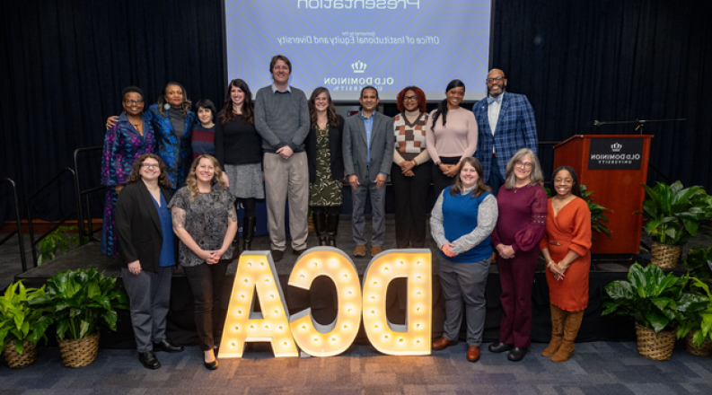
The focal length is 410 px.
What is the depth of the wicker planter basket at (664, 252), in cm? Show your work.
Opposite edges: (651, 253), (681, 253)
Actual size: about 23.5 cm
Size in the image = 681 - 651 = 30 px
Depth = focal length * actual size / size in the image = 410 * 23.5 / 30 = 321.2 cm
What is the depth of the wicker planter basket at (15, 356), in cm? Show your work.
Opposite edges: (2, 354), (37, 354)
Actual size: about 22.0 cm
Size in the image = 37 - 2 = 35 px
Depth = focal length * actual size / size in the image = 410 * 22.0 / 35 = 257.7 cm
